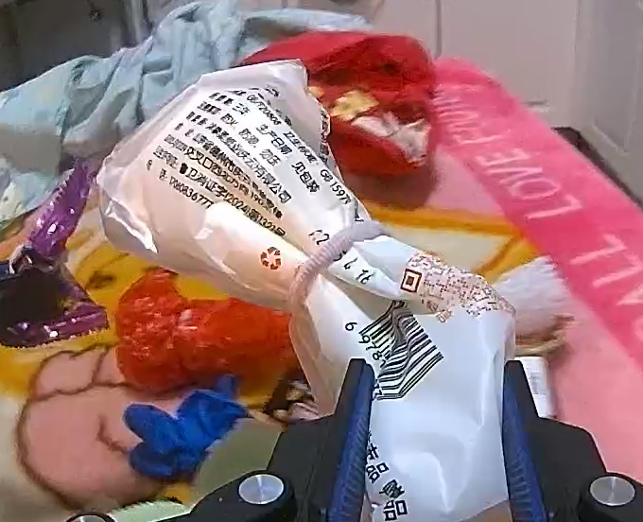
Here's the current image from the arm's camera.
Query: Figure out the depth difference between the surface at <557, 88> and the closer surface at <186, 182>
Result: around 1.397 metres
Query: Please report how much more distance separates the camera from the surface at <538, 64> than from the surface at <284, 175>.
Result: around 1.359 metres
Query: Depth of the surface at <596, 21> from the viewer?
Result: around 1.334 metres
Query: Give the depth of the surface at <631, 375> relative to the camera.
Result: around 0.301 metres
Query: What's the distance to the surface at <484, 370> from the camera position?
Result: around 0.108 metres
